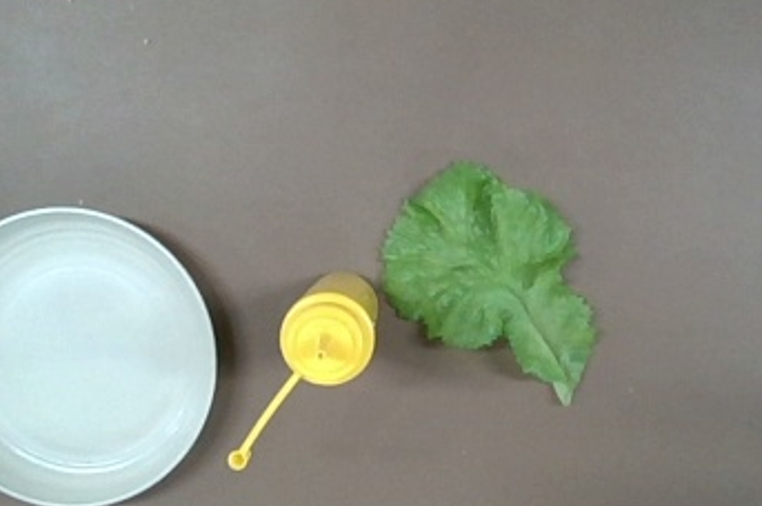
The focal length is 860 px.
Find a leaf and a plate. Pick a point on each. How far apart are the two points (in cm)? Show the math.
Leaf: at (480, 249), depth ~ 55.9 cm
Plate: at (65, 345), depth ~ 57.4 cm
Difference across the image ~ 28.4 cm
Depth difference = 57.4 - 55.9 = 1.5 cm
Straight-line distance = sqrt(difference across the image**2 + depth difference**2) = sqrt(28.4**2 + 1.5**2) = 28.4 cm
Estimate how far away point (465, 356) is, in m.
0.577
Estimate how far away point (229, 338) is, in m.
0.579
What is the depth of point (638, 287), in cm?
57.1
